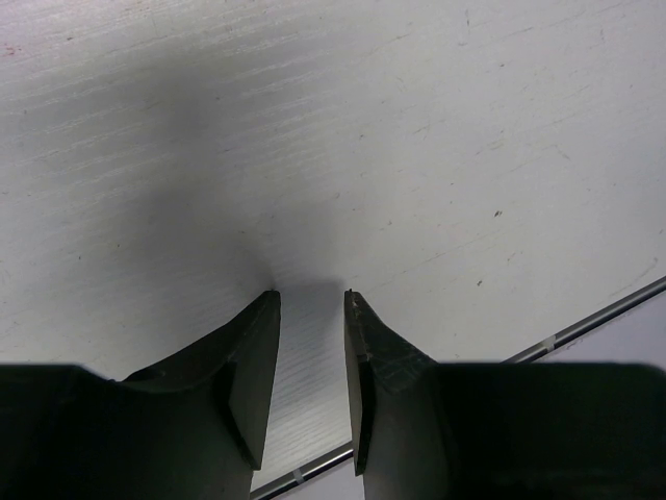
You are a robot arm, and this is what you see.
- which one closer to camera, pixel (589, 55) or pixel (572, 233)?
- pixel (589, 55)
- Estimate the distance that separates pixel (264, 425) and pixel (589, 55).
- roughly 171 mm
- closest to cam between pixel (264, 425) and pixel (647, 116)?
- pixel (264, 425)
